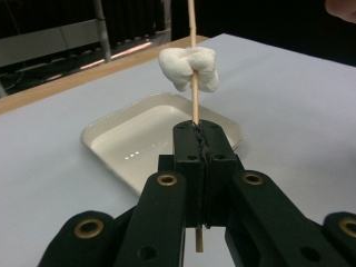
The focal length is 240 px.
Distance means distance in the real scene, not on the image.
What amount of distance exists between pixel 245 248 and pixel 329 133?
29.7 cm

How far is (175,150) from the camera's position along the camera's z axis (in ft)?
0.283

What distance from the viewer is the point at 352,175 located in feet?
0.839

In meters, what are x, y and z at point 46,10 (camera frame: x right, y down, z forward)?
(-0.939, -0.876, 1.686)

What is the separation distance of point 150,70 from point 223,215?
411mm

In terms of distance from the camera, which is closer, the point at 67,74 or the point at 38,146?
the point at 38,146

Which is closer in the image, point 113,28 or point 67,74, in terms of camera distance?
point 67,74

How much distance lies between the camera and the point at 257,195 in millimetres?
66

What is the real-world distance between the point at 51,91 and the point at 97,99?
0.403 feet

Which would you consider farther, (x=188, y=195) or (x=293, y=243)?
(x=188, y=195)

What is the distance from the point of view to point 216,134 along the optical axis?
9.7 centimetres

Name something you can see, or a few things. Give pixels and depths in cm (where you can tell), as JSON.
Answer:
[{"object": "thin wooden stick", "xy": [195, 97]}, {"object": "tray", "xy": [120, 138], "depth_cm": 30.1}]

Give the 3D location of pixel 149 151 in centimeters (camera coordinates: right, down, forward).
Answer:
(-3.3, 2.1, 28.2)

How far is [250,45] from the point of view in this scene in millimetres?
561

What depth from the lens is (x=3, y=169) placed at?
0.263 meters

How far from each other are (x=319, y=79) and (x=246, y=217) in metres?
0.446

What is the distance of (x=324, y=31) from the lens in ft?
2.378

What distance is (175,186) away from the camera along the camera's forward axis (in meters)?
0.070
